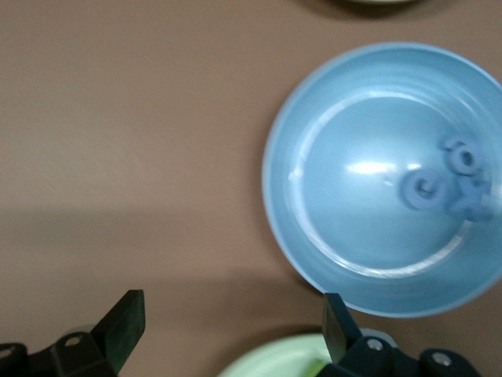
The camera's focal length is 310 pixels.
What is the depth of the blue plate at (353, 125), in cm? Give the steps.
True size ≈ 19.4 cm
Opposite edges: (381, 45), (381, 316)
Apparent size = 316 − 45 = 271 px
Depth = focal length × true size / apparent size = 310 × 19.4 / 271 = 22.2 cm
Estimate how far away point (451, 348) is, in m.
0.240
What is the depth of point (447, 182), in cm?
23.1
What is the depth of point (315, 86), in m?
0.229
